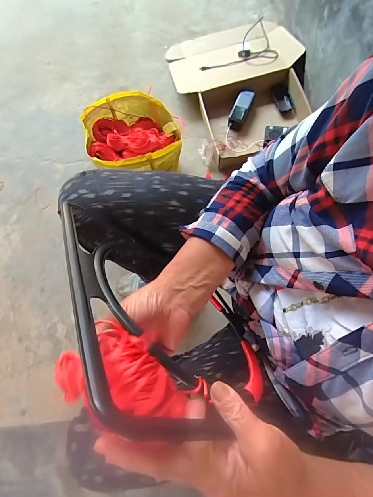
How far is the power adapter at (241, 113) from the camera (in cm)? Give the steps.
Edges: (249, 90), (231, 129)
True size: about 14.7 cm
Size in pixels = sqrt((249 - 231)^2 + (129 - 90)^2) = 43 px
Focal length: about 280 px
Distance from the camera = focal length * true size / size in pixels = 280 * 14.7 / 43 = 95.7 cm
